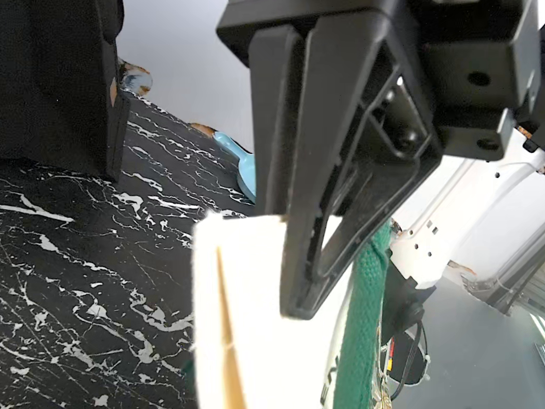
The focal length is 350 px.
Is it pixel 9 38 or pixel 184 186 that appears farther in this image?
pixel 184 186

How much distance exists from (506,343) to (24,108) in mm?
853

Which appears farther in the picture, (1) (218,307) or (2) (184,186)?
(2) (184,186)

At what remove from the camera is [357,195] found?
0.125 m

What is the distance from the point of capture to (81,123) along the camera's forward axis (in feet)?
1.834

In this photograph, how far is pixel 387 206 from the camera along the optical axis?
12.1cm

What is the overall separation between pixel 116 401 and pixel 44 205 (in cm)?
27.3

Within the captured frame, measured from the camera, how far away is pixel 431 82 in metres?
0.109

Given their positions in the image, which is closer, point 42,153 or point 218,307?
point 218,307

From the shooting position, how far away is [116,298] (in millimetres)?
446

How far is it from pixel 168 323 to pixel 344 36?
411mm

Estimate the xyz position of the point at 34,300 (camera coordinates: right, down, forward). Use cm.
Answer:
(-24.1, 9.7, 42.0)

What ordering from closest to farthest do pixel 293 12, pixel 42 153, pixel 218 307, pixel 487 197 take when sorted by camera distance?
pixel 218 307, pixel 293 12, pixel 487 197, pixel 42 153

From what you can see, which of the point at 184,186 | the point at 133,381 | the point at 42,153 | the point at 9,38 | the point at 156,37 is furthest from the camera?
the point at 156,37

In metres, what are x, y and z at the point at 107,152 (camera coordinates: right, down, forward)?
(-0.227, -0.067, 0.573)

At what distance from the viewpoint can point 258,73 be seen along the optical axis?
0.114m

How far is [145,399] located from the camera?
0.368 m

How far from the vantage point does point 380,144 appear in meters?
0.117

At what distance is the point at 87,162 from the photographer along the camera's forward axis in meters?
0.578

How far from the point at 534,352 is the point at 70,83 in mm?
880

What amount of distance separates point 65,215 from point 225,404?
0.504 metres

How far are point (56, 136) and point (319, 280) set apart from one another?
0.557m

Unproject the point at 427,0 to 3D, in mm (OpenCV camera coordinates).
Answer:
(43, -52, 93)
